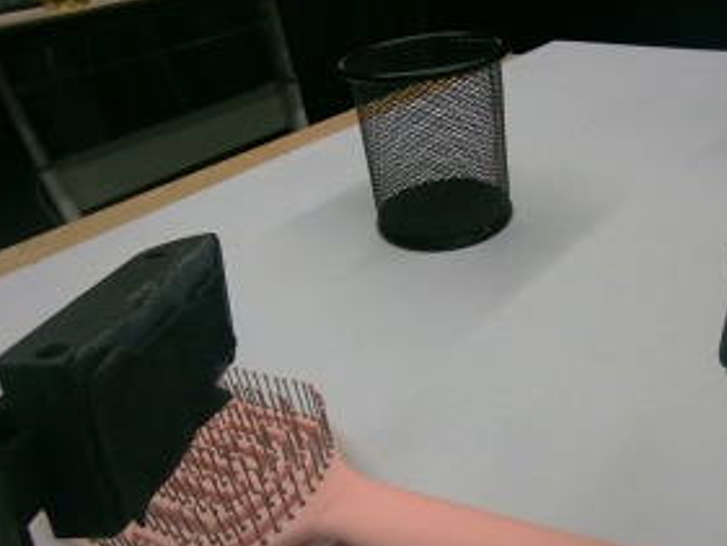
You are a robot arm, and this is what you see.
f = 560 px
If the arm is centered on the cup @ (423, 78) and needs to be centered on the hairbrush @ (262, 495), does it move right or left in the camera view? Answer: left
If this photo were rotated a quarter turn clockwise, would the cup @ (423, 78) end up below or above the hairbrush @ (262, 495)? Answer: below
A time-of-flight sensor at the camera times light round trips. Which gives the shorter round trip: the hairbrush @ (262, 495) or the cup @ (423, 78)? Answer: the hairbrush
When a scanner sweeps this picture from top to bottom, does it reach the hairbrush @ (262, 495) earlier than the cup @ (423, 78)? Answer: no
